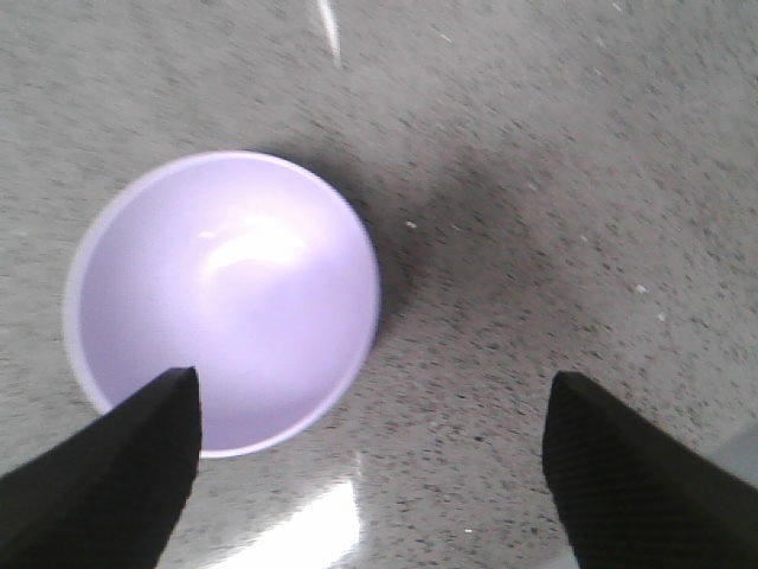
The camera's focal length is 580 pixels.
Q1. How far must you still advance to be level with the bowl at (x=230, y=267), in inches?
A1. About 6.2 inches.

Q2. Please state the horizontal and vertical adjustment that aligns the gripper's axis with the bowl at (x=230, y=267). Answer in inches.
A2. 2.7 inches to the left, then 1.1 inches down.

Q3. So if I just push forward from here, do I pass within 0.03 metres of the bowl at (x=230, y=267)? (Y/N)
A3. N.

